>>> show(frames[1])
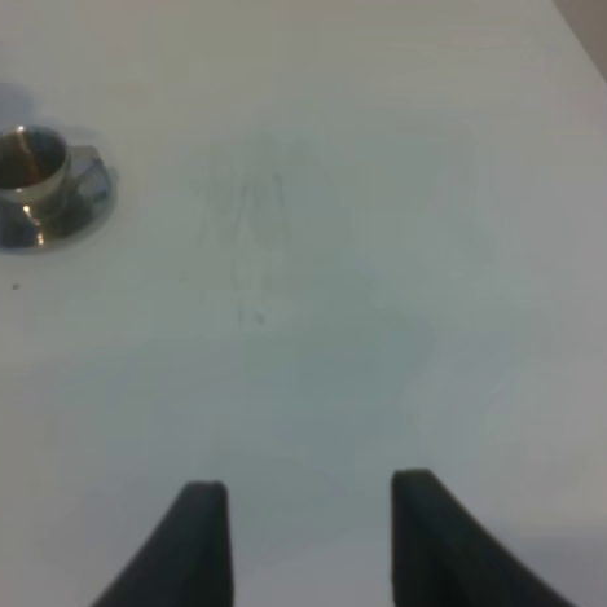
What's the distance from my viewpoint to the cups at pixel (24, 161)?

approximately 19.2 inches

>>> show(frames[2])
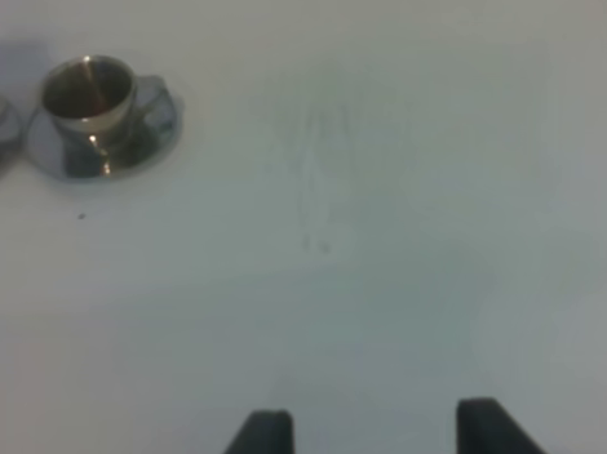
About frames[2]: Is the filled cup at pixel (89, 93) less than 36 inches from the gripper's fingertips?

yes

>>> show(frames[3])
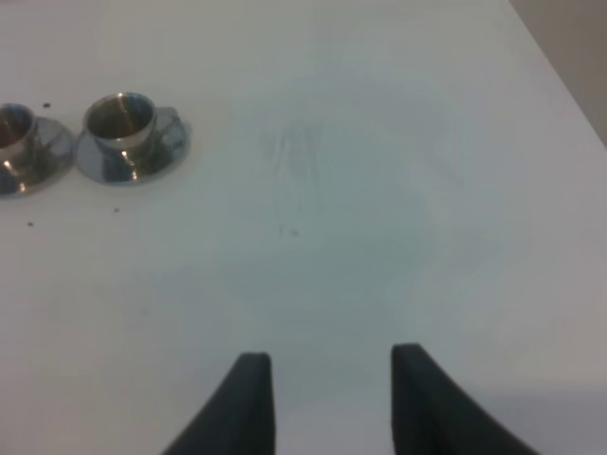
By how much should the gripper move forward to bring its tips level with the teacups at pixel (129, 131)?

approximately 15.2 inches

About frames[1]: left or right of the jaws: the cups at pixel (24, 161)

left

